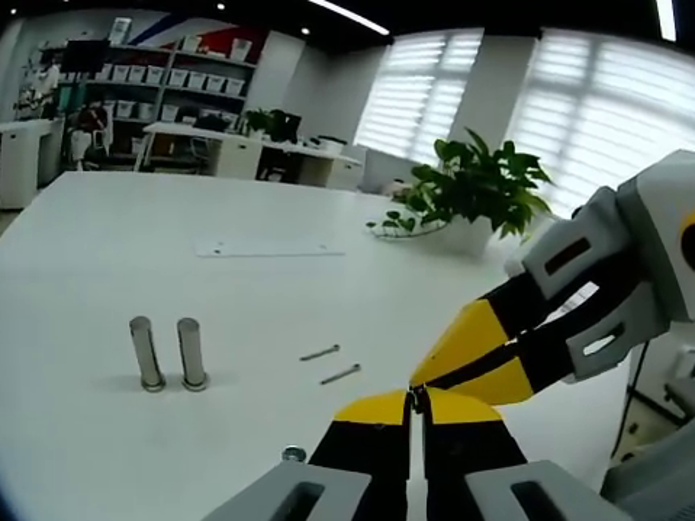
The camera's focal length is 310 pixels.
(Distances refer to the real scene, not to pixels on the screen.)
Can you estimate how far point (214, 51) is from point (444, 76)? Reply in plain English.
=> Just about 3.73 m.
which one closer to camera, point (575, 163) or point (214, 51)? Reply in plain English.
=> Going with point (575, 163).
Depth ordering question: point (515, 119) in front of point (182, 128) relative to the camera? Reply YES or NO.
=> YES
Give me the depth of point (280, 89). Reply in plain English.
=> 4.68 m from the camera.
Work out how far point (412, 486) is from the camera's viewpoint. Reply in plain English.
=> Roughly 0.19 m from the viewpoint.
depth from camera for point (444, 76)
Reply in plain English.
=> 2.95 m or so.
